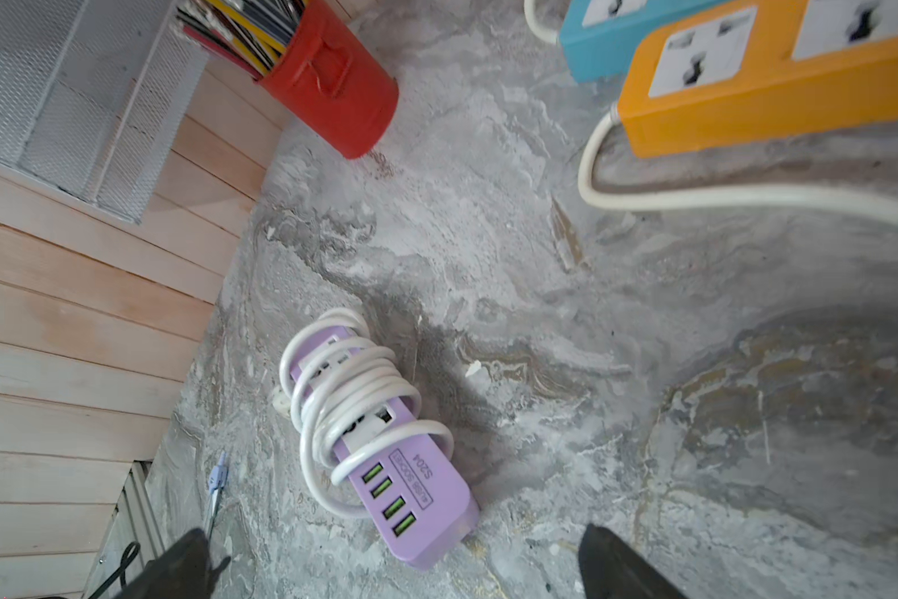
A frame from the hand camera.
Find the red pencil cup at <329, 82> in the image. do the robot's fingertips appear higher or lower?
Lower
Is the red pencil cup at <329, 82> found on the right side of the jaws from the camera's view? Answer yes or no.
No
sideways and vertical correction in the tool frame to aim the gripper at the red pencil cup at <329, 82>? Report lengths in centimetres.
Left: 6.8 centimetres, up: 12.3 centimetres
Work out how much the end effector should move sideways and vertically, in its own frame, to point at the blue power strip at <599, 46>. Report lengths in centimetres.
Right: 11.2 centimetres, up: 12.7 centimetres
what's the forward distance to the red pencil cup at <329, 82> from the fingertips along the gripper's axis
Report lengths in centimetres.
34.3 centimetres
